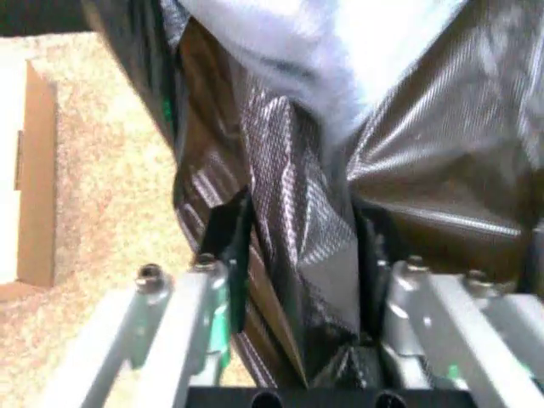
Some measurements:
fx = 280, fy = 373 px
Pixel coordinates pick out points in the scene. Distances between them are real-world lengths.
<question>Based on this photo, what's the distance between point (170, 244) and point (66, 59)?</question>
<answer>The direct distance between point (170, 244) and point (66, 59) works out to 9.5 inches.</answer>
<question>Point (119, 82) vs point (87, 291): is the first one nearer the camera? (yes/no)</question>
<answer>No.</answer>
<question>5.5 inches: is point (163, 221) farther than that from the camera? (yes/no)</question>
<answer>Yes.</answer>
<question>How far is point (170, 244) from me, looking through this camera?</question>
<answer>Point (170, 244) is at a depth of 13.1 inches.</answer>
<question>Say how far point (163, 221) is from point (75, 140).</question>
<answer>Going straight from point (163, 221) to point (75, 140) covers 5.4 inches.</answer>
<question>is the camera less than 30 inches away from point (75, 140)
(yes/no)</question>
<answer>Yes.</answer>
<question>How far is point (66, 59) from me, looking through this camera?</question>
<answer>Looking through the camera, point (66, 59) is about 14.4 inches away.</answer>
